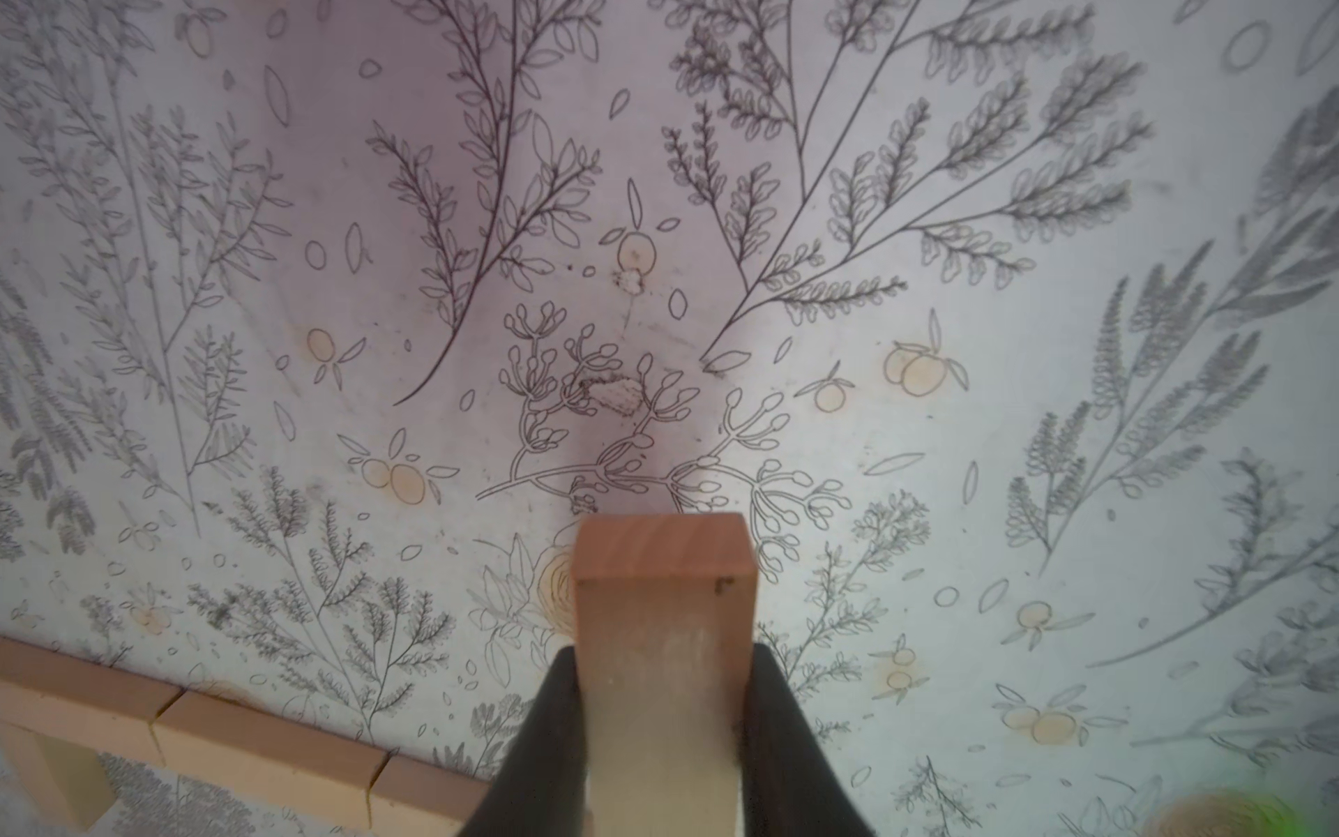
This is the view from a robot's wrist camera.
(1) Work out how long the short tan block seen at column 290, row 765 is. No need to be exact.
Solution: 90 mm.
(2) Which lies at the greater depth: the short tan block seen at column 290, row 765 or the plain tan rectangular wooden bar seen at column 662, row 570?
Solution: The short tan block.
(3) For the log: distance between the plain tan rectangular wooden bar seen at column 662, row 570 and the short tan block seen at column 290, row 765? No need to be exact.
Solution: 208 mm.
